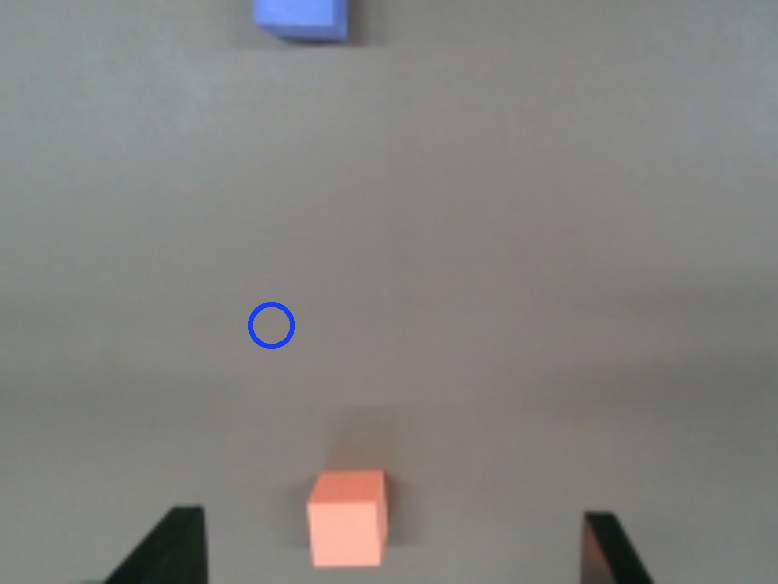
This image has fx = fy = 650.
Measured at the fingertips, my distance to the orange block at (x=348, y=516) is 43.1 cm.
